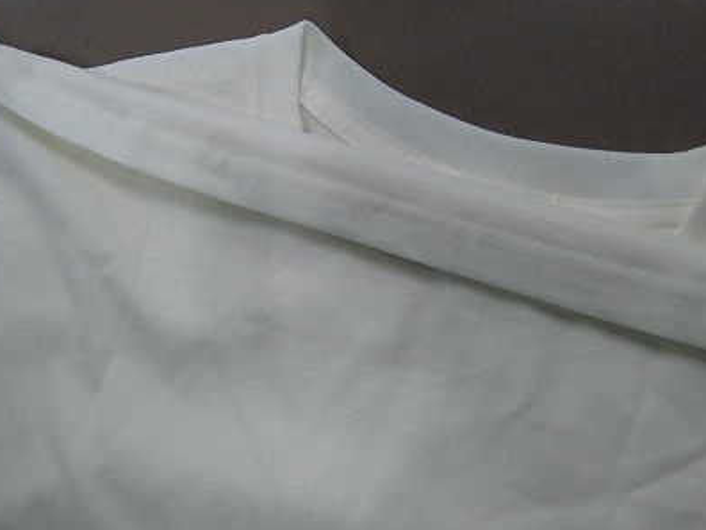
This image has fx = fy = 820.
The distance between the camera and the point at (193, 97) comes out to 0.355 m.
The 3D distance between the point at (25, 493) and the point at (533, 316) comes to 0.248 m.
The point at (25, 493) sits 0.379 m from the camera.
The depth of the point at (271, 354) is 0.339 m.
